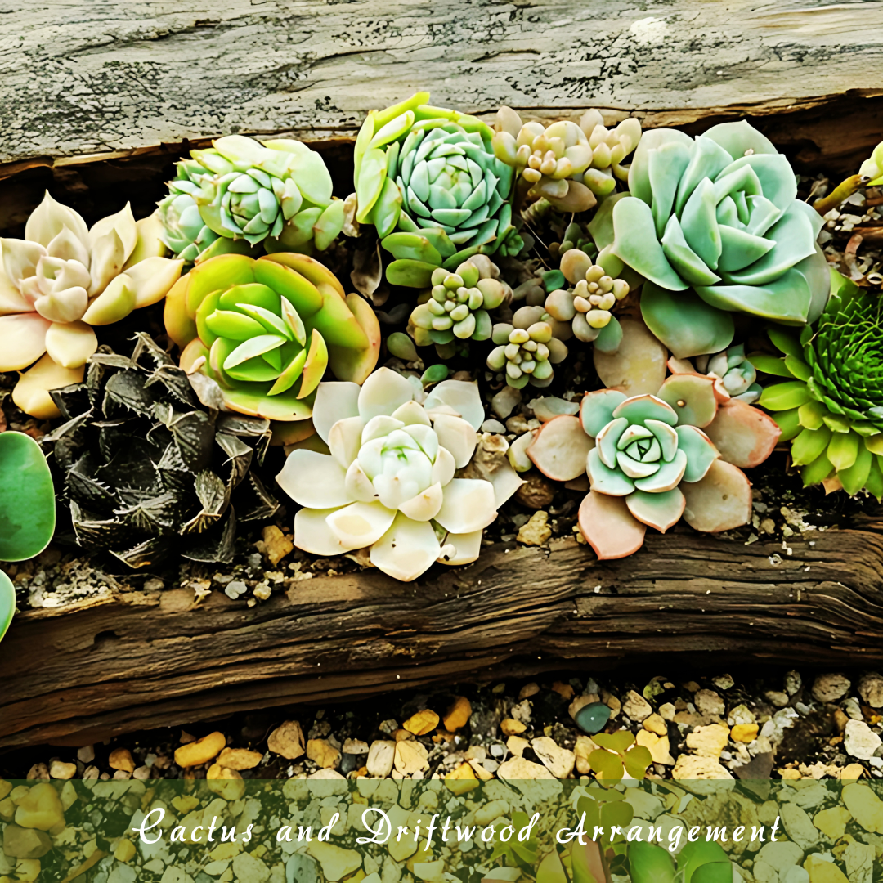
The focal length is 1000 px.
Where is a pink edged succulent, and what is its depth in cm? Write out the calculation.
Position in the image: (656, 454)
Edge pixels: (536, 464), (776, 440)
Span in pixels = sqrt((776 - 536)**2 + (464 - 440)**2) = 241 px
Physical span ~ 8.4 cm
Depth = focal length * physical span / span in pixels = 1000 * 8.4 / 241 = 34.9 cm
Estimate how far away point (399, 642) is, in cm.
34.6
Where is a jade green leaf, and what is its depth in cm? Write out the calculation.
Position in the image: (685, 321)
Edge pixels: (641, 299), (729, 343)
Span in pixels = sqrt((729 - 641)**2 + (343 - 299)**2) = 98 px
Physical span ~ 3.5 cm
Depth = focal length * physical span / span in pixels = 1000 * 3.5 / 98 = 35.7 cm
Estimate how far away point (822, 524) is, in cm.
36.2
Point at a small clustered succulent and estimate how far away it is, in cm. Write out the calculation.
Position in the image: (250, 199)
Edge pixels: (158, 208), (340, 200)
Span in pixels = sqrt((340 - 158)**2 + (208 - 200)**2) = 182 px
Physical span ~ 6.4 cm
Depth = focal length * physical span / span in pixels = 1000 * 6.4 / 182 = 35.2 cm
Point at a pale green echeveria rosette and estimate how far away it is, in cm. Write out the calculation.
Position in the image: (716, 235)
Edge pixels: (643, 135), (782, 322)
Span in pixels = sqrt((782 - 643)**2 + (322 - 135)**2) = 233 px
Physical span ~ 8.2 cm
Depth = focal length * physical span / span in pixels = 1000 * 8.2 / 233 = 35.2 cm
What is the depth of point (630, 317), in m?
0.37
